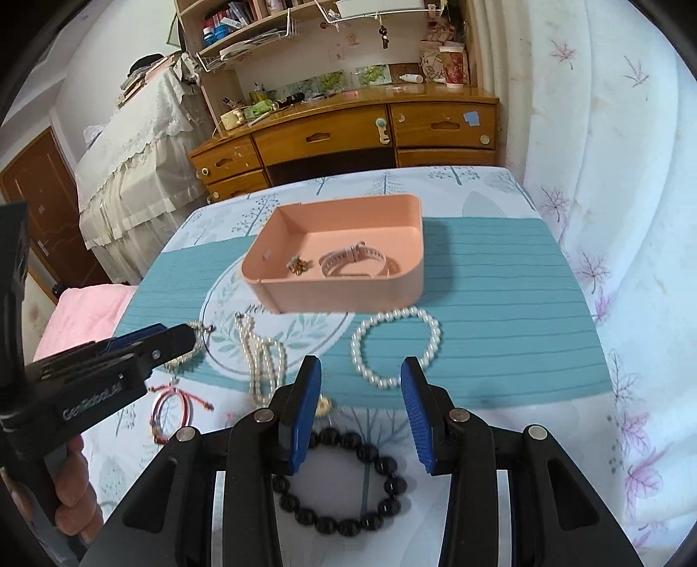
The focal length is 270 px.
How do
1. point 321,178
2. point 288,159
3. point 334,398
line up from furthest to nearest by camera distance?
point 288,159
point 321,178
point 334,398

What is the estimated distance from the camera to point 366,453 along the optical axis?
15.9cm

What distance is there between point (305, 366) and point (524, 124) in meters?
0.77

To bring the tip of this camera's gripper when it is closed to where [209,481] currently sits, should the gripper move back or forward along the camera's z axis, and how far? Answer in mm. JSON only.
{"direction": "back", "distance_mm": 73}

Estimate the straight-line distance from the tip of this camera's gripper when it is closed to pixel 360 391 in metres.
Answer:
0.08

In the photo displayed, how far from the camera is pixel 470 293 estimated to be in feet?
0.78

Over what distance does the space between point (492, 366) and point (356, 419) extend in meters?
0.11

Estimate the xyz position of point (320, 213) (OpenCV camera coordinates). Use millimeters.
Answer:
(-48, -107, 316)

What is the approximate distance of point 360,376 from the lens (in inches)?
8.24

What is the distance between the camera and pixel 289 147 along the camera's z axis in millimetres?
824

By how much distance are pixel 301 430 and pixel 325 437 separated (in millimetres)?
113

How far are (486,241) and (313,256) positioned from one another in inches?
8.00

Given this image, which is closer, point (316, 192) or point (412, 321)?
point (412, 321)

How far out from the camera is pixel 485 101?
1.893 ft

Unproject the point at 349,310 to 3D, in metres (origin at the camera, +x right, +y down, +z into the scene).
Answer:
(-0.009, 0.009, 0.247)

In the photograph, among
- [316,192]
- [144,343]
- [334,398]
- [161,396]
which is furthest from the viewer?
[316,192]

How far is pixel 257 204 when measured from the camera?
448 millimetres

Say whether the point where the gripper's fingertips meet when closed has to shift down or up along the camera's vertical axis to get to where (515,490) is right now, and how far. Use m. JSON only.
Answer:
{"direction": "down", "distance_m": 0.019}

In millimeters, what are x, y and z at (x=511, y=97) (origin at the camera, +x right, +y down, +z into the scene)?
(408, -547, 476)

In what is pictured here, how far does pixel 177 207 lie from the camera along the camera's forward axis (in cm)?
97.1

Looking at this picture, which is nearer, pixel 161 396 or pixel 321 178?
pixel 161 396

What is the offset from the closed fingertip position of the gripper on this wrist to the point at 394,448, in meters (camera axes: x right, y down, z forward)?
(0.024, 0.068, 0.039)

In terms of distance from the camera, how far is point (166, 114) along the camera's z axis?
754 mm

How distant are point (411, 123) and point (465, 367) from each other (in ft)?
2.60

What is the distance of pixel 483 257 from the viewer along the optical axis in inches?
10.37

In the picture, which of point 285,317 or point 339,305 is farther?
point 285,317

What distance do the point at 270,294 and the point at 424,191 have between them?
267mm
